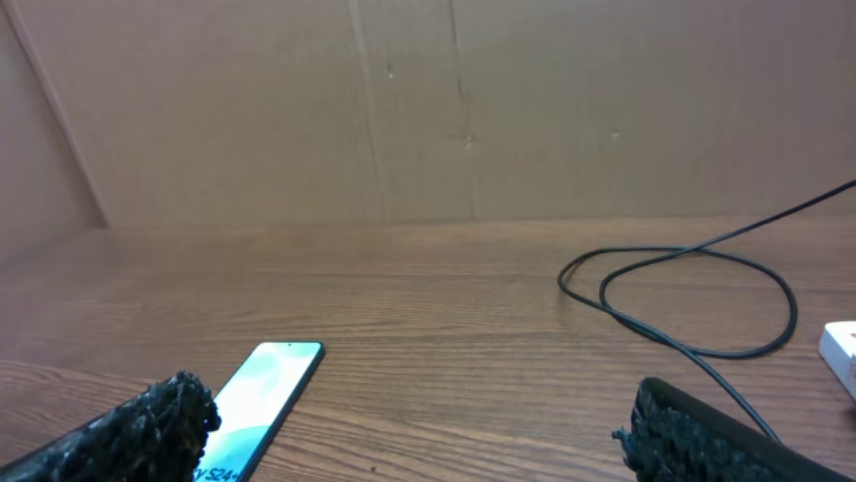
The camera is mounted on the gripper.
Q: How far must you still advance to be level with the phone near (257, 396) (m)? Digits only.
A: 0.208
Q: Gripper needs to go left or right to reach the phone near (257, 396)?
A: left
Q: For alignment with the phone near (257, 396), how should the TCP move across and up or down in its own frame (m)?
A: left by 0.145 and down by 0.207
